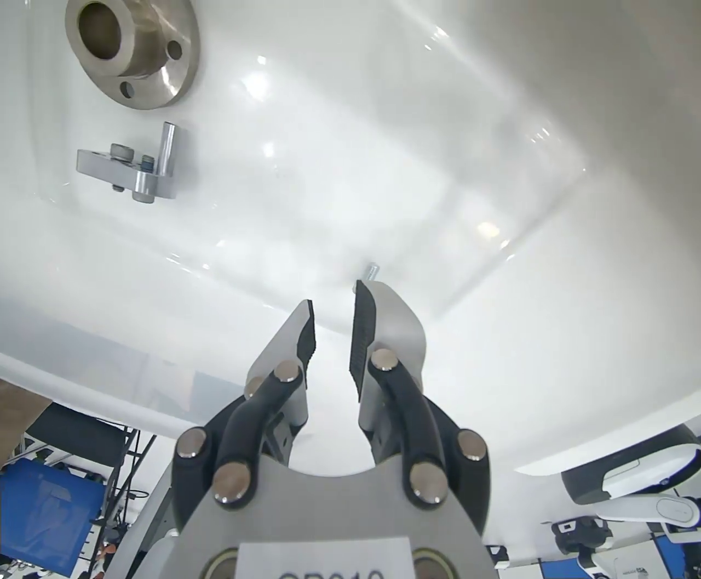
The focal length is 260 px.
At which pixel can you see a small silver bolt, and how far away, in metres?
(372, 270), 0.174 metres

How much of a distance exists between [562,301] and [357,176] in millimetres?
169

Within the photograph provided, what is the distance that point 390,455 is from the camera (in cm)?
7.1

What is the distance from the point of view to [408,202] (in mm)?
145

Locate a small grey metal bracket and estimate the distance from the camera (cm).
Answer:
[134, 166], 12.8 cm

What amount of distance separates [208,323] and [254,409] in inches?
6.59

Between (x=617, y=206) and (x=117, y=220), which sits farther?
(x=117, y=220)

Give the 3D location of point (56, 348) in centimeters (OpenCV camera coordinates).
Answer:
(-28.2, 6.1, 24.4)

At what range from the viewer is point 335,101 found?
11.7cm

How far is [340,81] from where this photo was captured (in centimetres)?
11.2

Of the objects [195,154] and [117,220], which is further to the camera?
[117,220]

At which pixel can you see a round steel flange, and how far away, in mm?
(132, 52), 92 mm

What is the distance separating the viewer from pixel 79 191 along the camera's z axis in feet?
0.492

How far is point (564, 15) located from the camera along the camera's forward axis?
0.091 metres

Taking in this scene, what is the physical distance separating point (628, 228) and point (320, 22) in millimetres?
196

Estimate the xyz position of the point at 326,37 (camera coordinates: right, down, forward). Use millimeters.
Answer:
(-7, -102, 102)

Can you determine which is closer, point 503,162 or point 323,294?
point 503,162

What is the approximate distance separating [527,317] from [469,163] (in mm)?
130

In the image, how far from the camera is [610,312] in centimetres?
18.4

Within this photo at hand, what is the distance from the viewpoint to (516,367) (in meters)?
0.233
